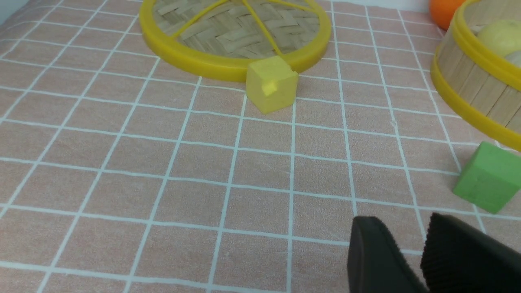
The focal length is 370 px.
To place a cup beside the yellow cube near <272, 79> on the side away from the green block near <489, 182>, should it go left or right of the yellow cube near <272, 79> in the image? left
Nudging the green block near <489, 182> so it sits nearer the image's vertical centre line means moving it which way, right or left? left
In top-left-origin pixel coordinates, would checking whether the y of the green block near <489, 182> exceeds the y of the yellow cube near <272, 79> return true? yes
Reading the picture as a north-up map, is the green block near <489, 182> further south than the yellow cube near <272, 79>? yes
